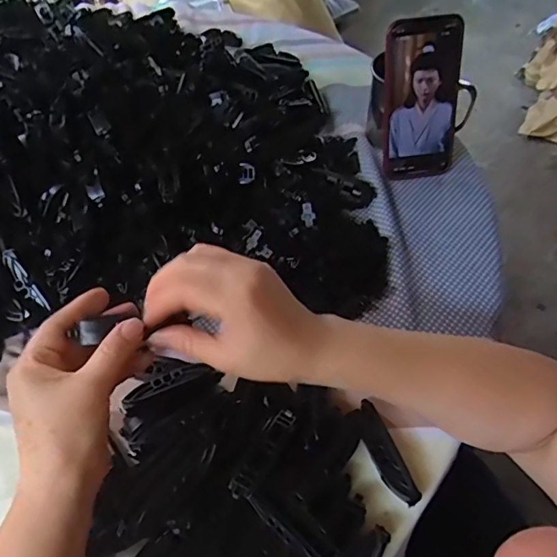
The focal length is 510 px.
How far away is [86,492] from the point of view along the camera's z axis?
10.80 inches

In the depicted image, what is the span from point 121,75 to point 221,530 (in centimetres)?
43.5

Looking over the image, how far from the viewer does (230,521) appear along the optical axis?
329 millimetres

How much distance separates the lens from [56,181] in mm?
473

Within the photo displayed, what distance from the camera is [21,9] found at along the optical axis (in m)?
0.57

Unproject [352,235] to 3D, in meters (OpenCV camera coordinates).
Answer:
(0.075, -0.043, 0.517)

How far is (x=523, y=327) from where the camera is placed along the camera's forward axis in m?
1.49

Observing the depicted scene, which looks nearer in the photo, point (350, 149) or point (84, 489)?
point (84, 489)

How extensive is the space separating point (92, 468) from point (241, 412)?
116 millimetres

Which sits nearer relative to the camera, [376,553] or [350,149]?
[376,553]

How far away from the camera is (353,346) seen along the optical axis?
0.34 meters

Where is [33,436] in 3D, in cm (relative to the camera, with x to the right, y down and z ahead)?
(-13.4, 8.6, 27.0)

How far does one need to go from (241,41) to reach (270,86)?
304mm

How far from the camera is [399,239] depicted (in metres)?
0.52

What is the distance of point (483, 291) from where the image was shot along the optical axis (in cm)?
48.1

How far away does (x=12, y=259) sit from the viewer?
448 mm

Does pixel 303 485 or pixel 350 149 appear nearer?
pixel 303 485

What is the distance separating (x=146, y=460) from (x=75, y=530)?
0.11 metres

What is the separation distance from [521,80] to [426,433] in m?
2.65

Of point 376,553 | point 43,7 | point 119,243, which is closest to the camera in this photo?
point 376,553

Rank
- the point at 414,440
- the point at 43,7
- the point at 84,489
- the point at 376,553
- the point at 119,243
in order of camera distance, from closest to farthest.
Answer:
the point at 84,489 < the point at 376,553 < the point at 414,440 < the point at 119,243 < the point at 43,7

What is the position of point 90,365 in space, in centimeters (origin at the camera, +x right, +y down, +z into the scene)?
(-11.2, 5.2, 29.8)

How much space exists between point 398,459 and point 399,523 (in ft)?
0.14
